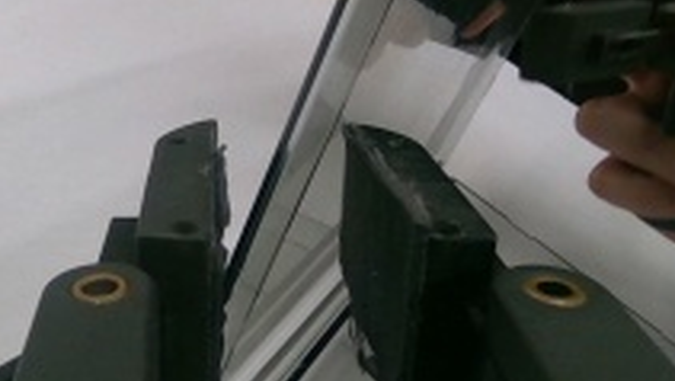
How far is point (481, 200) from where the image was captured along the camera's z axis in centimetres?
37.7

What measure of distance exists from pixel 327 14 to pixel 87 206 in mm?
288

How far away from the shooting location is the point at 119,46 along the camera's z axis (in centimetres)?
31.0

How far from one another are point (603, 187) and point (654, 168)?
0.082 feet

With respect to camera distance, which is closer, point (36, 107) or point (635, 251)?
point (36, 107)

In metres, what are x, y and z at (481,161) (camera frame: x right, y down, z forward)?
(0.078, -0.017, 0.413)

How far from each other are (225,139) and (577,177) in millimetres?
260

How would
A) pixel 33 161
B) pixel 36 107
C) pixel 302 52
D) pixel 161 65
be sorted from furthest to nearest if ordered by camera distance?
pixel 302 52 → pixel 161 65 → pixel 36 107 → pixel 33 161

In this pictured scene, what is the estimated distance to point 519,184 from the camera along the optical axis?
0.417m

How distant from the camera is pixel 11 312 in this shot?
0.180 metres

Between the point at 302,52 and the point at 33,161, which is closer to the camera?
the point at 33,161

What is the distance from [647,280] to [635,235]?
0.047 meters

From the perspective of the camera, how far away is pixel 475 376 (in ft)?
0.264

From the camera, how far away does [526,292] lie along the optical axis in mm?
74

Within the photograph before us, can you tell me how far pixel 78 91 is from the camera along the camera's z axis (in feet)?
0.879

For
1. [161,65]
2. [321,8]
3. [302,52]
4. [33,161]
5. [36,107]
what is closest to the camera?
[33,161]

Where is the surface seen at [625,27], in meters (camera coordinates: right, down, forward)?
(0.093, -0.054, 0.248)

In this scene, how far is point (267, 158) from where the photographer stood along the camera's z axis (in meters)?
0.304

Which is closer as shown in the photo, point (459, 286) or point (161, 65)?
point (459, 286)

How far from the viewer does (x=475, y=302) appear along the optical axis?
3.17 inches

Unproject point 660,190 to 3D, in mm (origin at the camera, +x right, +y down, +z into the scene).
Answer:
(125, 0, 301)

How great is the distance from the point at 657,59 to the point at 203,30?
0.211 meters

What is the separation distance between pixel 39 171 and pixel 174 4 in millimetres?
174
